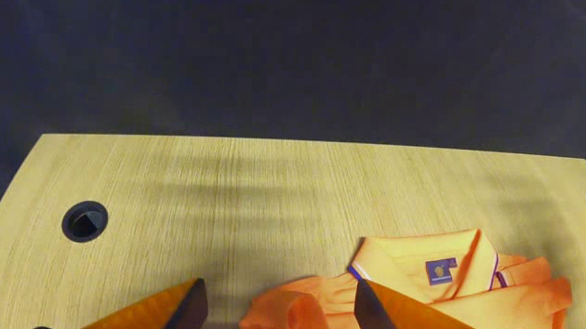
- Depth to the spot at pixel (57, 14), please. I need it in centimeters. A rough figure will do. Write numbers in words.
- Nineteen centimetres.
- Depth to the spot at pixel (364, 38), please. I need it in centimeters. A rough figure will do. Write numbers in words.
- Twenty-five centimetres.
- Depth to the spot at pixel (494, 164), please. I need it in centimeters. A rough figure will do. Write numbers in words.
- Forty-one centimetres.
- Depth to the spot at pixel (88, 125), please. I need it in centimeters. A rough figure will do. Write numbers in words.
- Thirty-three centimetres.
